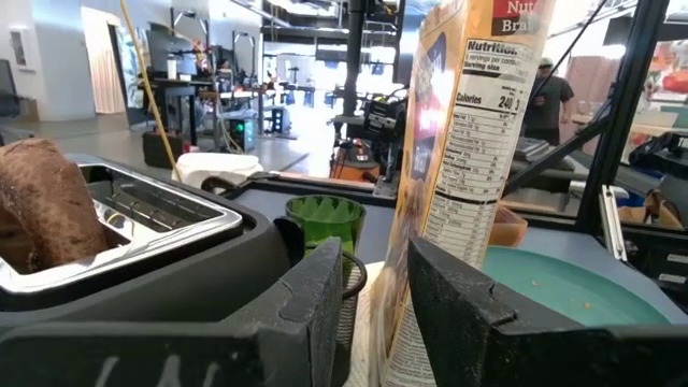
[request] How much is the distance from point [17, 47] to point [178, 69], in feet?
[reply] The real-world distance between point [17, 47] and point [178, 69] is approximately 8.9 feet.
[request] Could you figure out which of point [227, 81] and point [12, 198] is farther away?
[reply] Checking point [227, 81] against point [12, 198], the farther from the camera turns out to be point [227, 81].
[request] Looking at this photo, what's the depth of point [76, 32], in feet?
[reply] From the lens, point [76, 32] is about 16.5 feet away.
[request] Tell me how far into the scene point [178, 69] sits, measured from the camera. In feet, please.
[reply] Point [178, 69] appears at a camera distance of 13.1 feet.
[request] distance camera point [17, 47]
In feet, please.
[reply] The distance between the camera and point [17, 47] comes out to 15.4 feet.
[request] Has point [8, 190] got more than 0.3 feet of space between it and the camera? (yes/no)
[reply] Yes.
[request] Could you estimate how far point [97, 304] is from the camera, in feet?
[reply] From the lens, point [97, 304] is about 0.4 feet away.
